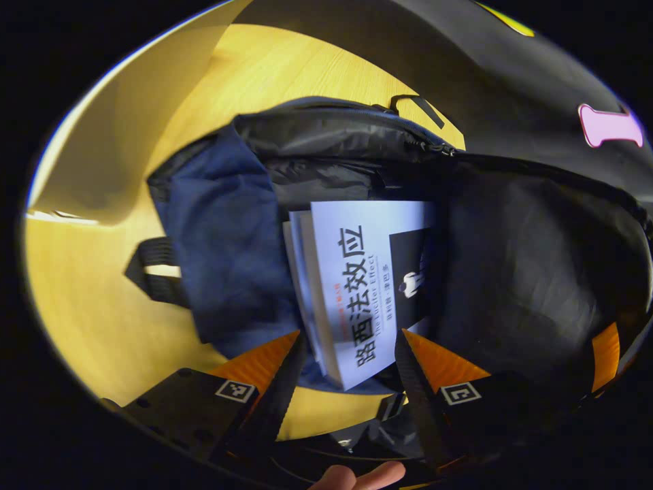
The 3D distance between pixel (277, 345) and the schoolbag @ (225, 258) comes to 3.1 inches.
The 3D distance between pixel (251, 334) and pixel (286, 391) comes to 3.4 inches.
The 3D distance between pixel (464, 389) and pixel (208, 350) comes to 7.5 inches.
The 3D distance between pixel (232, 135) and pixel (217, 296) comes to 5.2 inches.
